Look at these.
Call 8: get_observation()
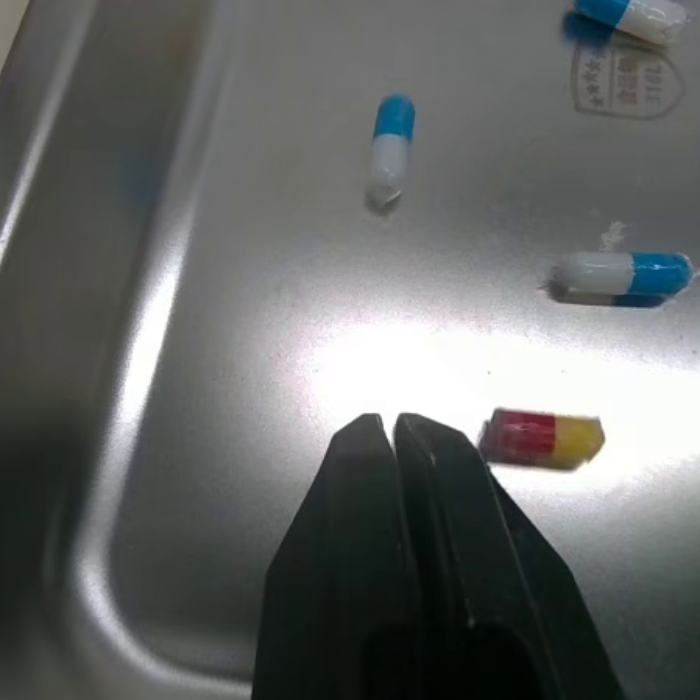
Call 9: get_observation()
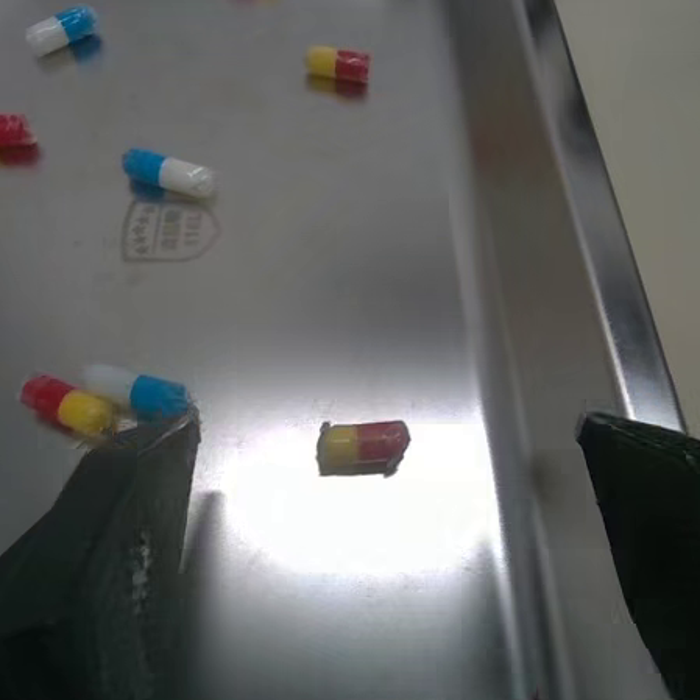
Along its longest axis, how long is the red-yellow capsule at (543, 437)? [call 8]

0.020m

